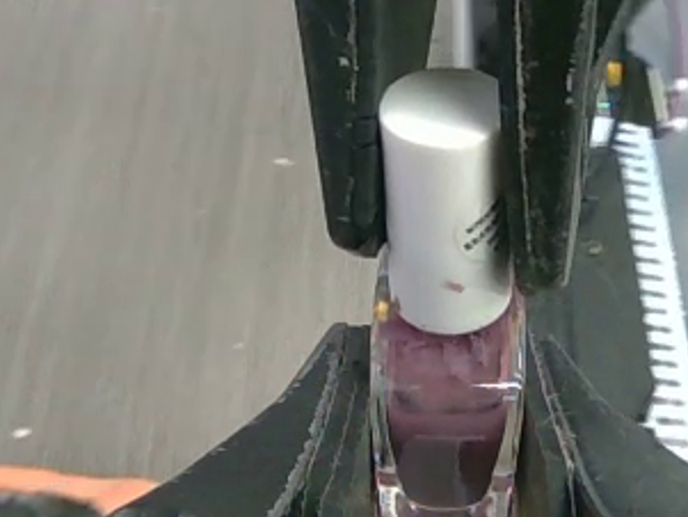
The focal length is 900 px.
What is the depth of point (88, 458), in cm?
37.0
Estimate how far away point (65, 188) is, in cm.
43.4
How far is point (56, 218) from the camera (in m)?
0.424
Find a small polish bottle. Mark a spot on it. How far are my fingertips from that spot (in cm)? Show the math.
Where the fingertips would meet: at (443, 345), depth ≈ 14.9 cm
Small polish bottle: at (449, 309), depth ≈ 11.2 cm
Ahead = object depth − fingertip depth = 11.2 − 14.9 = -3.7 cm
Right of the fingertips ≈ 0.2 cm
Down from the fingertips ≈ -0.9 cm
Total distance = √(ahead² + right² + down²) = √((-3.7)² + 0.2² + (-0.9)²) = 3.8 cm
